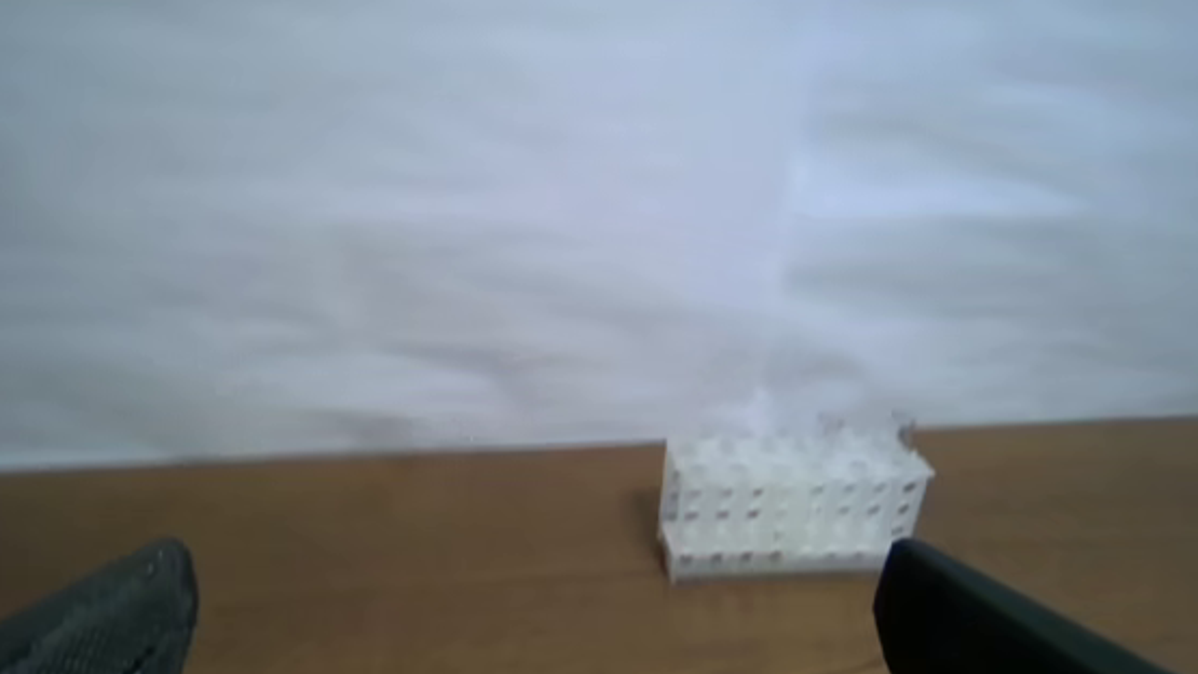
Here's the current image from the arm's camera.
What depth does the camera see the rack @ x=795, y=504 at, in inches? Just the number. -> 19.4
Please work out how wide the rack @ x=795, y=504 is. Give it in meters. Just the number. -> 0.105
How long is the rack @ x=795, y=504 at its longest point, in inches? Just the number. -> 7.4
